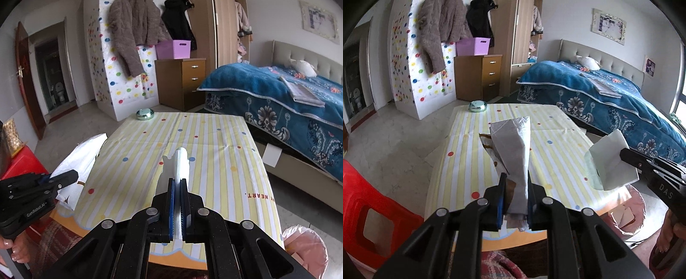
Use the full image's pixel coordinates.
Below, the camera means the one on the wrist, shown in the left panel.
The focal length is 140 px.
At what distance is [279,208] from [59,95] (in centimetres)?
500.4

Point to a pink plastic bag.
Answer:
(305, 246)

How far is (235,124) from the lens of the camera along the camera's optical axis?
1.370ft

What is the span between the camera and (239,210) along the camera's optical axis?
188 mm

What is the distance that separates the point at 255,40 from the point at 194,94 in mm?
1557

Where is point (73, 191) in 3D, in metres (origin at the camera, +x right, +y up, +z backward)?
(-0.117, -0.059, -0.133)

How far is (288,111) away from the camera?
14.44 inches

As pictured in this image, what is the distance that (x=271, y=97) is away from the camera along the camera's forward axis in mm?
384

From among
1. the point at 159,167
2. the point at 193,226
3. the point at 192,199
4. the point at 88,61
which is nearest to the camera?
the point at 193,226

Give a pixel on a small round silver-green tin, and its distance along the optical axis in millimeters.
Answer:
(145, 113), 474 millimeters

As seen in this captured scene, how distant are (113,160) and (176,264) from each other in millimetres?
257

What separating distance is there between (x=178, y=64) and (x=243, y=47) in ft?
4.137

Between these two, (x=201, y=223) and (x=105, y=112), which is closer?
(x=201, y=223)

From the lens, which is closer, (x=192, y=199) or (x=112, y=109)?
(x=192, y=199)

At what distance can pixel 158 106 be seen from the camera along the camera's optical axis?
5.351ft

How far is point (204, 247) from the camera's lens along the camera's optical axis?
0.147 meters

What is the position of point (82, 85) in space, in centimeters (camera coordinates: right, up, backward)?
(-169.8, 104.1, -220.5)

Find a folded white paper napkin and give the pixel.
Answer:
(179,167)

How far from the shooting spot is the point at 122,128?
0.445 meters

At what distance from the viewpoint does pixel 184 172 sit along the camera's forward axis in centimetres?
11.8
